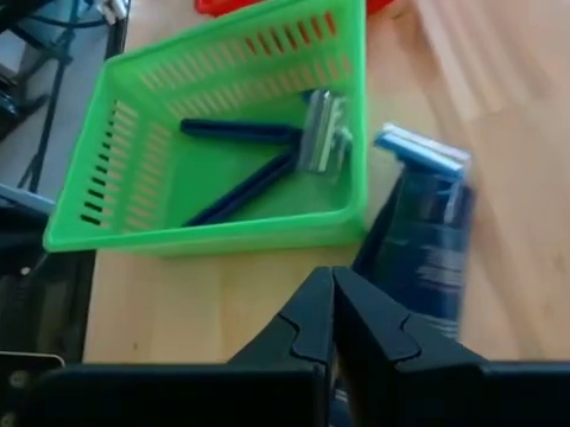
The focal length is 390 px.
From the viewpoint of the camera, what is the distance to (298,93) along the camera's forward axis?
210mm

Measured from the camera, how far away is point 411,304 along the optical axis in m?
0.14

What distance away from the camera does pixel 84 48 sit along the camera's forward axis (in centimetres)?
223.3

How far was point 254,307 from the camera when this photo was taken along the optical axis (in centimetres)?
18.5

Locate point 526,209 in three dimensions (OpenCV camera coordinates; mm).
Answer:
(96, -2, 148)

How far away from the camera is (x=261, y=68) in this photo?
0.20 m

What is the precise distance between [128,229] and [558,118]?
0.21m

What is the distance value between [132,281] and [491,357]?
0.19 m

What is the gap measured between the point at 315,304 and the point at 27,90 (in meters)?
2.81

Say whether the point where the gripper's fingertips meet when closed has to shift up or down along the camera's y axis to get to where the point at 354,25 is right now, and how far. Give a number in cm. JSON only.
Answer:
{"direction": "up", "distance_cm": 9.2}

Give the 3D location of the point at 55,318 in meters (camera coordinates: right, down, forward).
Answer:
(-0.138, 0.063, 0.234)

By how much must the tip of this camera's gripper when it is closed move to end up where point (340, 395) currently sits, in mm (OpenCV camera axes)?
(6, 52, 39)

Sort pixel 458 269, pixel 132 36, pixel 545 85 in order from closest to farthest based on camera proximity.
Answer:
pixel 458 269 < pixel 545 85 < pixel 132 36

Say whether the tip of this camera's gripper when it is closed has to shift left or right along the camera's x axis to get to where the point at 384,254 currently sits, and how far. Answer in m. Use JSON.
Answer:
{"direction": "right", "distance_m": 0.023}

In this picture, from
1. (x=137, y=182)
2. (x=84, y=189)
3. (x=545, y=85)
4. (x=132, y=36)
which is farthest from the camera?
(x=132, y=36)

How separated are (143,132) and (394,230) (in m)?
0.17

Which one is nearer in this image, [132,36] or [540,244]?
[540,244]

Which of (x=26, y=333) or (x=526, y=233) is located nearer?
(x=526, y=233)

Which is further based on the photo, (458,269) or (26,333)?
(26,333)

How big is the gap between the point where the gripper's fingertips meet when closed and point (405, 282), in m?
0.04

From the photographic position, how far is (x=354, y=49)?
0.14 meters

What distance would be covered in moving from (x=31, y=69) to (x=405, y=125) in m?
2.84

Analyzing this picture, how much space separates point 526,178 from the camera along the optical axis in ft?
0.50

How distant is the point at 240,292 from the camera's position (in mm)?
192

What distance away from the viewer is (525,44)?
0.17 meters

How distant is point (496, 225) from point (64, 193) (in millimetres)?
198

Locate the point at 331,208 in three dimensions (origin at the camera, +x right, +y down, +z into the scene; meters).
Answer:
(0.023, -0.003, 0.185)
